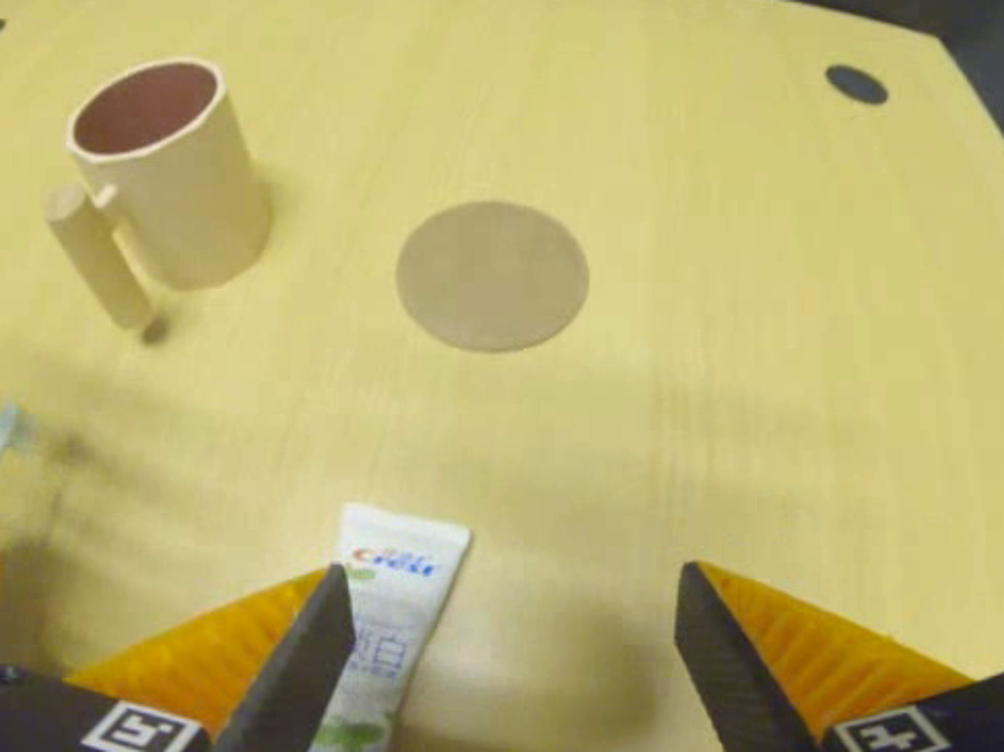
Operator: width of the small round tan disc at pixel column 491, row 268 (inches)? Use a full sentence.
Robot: The width of the small round tan disc at pixel column 491, row 268 is 3.7 inches.
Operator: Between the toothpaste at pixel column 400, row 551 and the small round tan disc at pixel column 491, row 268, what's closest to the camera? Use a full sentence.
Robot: Checking the toothpaste at pixel column 400, row 551 against the small round tan disc at pixel column 491, row 268, the one with less depth is the toothpaste.
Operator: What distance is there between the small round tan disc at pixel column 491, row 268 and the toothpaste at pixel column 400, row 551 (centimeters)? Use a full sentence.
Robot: The segment joining the small round tan disc at pixel column 491, row 268 and the toothpaste at pixel column 400, row 551 has a length of 15.9 centimeters.
